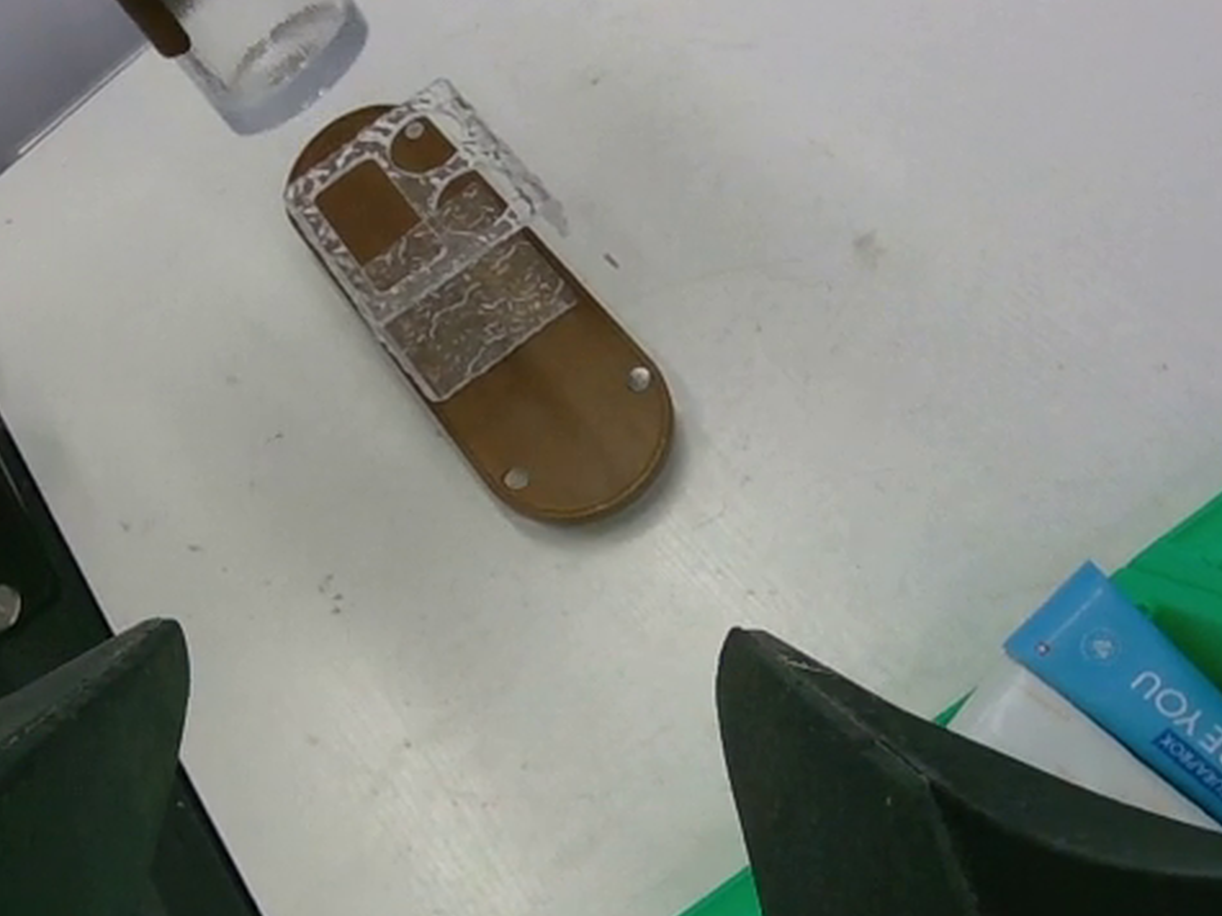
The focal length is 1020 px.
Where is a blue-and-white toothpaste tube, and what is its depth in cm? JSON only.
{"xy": [1094, 644], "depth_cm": 36.7}
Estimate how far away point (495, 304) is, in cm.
53.4
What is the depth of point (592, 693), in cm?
47.7
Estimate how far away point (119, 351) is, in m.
0.642
